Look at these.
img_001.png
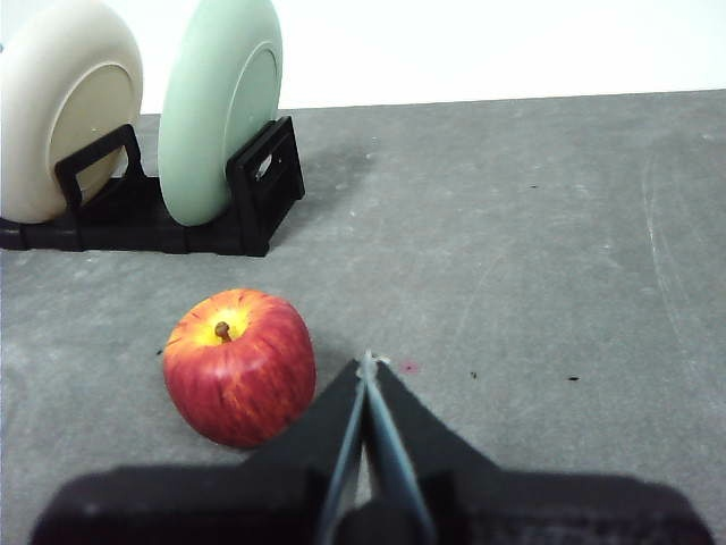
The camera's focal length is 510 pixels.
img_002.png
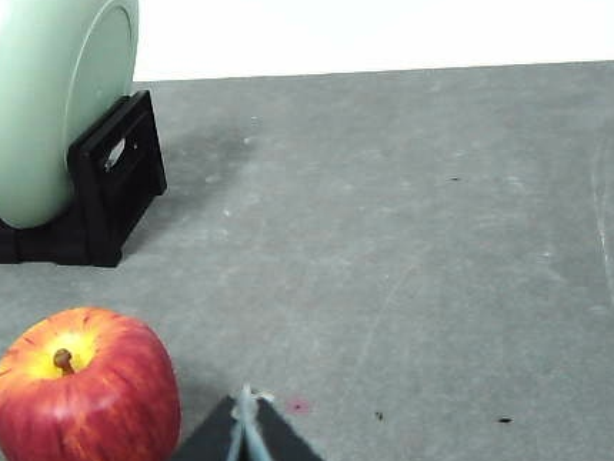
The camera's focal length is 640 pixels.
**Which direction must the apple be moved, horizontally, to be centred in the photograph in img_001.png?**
right

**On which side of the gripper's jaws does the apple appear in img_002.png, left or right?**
left

